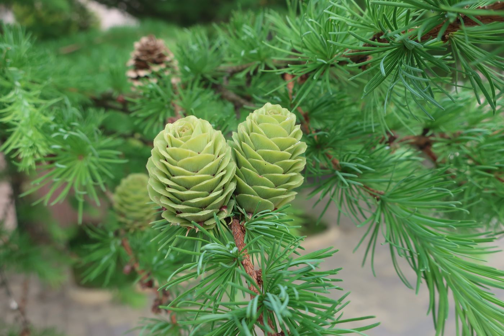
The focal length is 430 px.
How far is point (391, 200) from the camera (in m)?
0.134
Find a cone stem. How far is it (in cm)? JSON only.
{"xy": [249, 266], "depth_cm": 10.2}
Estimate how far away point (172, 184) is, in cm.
10.3
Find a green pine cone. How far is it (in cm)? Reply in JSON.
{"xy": [191, 173], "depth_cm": 10.4}
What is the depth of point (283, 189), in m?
0.110
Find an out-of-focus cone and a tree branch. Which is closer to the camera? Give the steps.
Out-of-focus cone: pixel (149, 60), depth ~ 19.2 cm
Tree branch: pixel (137, 265), depth ~ 16.8 cm
Depths: 16.8 < 19.2
Answer: tree branch
